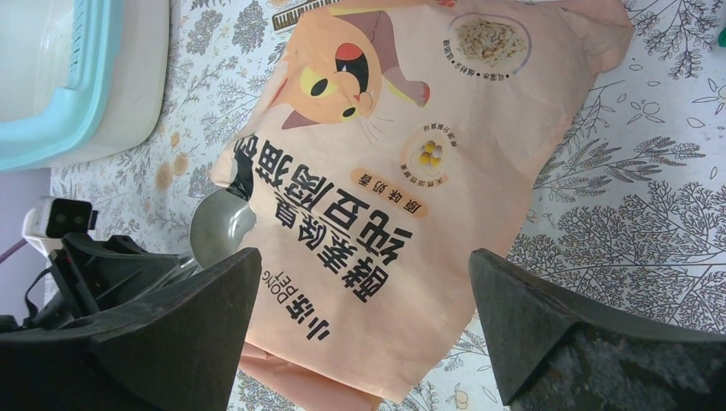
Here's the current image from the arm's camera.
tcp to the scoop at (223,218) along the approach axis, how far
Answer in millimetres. It's 122 millimetres.
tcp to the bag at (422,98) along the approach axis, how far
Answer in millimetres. It's 111 millimetres.
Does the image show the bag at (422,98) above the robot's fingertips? Yes.
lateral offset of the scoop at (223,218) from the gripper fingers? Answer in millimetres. Close to 127 millimetres left.
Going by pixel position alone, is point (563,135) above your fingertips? Yes.
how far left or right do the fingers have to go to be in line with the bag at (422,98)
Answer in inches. 1.3 inches right, approximately.
